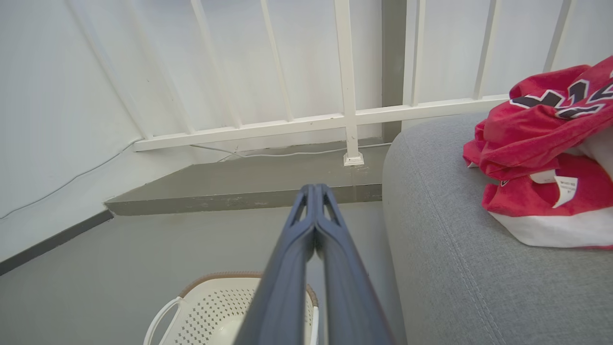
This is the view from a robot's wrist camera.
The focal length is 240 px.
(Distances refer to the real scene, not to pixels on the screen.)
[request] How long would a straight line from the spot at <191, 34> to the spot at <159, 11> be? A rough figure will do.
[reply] about 5in
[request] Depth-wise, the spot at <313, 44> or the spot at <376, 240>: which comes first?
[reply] the spot at <376, 240>
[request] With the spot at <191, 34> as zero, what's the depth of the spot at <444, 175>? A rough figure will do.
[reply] about -21in
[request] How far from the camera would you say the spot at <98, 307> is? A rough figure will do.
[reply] about 24in
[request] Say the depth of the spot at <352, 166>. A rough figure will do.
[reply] about 33in
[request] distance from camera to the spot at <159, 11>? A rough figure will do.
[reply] about 31in
